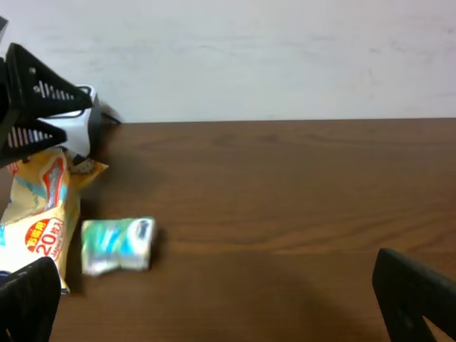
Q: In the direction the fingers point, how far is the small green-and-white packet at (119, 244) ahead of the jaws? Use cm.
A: 16.7 cm
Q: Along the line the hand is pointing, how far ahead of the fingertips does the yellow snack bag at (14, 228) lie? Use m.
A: 0.156 m
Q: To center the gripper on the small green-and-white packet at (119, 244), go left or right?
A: Left
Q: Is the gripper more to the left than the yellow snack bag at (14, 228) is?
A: No
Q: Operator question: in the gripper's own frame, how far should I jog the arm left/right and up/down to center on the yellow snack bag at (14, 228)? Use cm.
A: Left: 17.7 cm, down: 9.1 cm
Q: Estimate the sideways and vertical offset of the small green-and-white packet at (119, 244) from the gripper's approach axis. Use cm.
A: Left: 8.9 cm, down: 11.8 cm
